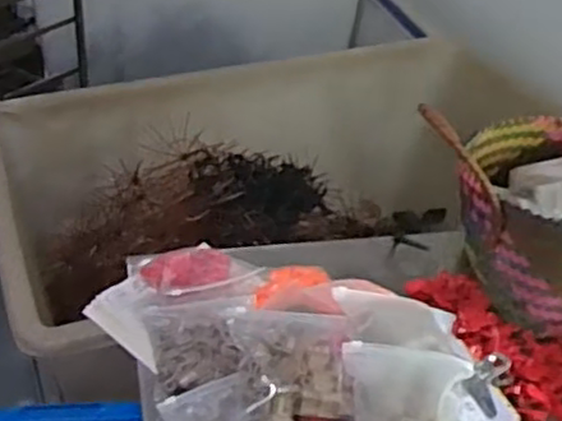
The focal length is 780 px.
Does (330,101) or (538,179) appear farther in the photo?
(330,101)

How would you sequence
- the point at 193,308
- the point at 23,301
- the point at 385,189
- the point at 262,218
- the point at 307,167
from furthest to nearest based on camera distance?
1. the point at 385,189
2. the point at 307,167
3. the point at 262,218
4. the point at 23,301
5. the point at 193,308

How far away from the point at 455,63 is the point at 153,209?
2.770ft

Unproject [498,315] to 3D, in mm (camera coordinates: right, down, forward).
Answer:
(279, 138, 1072)

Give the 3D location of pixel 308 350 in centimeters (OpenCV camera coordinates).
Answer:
(3.1, 16.2, 91.9)

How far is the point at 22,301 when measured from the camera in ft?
3.85

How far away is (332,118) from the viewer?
2.03m

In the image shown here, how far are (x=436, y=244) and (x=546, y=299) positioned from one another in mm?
218

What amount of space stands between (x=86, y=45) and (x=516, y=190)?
5.095ft

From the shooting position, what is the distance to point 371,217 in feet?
7.30

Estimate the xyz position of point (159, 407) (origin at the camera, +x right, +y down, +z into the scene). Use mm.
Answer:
(-138, 225, 879)

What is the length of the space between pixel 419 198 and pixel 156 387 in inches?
58.07

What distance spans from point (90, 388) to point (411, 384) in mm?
1158

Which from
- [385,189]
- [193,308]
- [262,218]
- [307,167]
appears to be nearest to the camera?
[193,308]

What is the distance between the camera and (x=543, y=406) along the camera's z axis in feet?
3.19

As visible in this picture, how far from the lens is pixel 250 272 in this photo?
1.10 metres

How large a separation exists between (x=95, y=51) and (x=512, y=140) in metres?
1.55

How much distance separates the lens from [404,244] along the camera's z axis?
123.4 cm

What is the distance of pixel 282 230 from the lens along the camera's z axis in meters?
1.75

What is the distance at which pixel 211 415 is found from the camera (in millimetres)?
880

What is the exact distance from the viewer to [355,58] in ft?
6.52

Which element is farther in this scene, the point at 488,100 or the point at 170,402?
the point at 488,100

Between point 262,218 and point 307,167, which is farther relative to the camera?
point 307,167
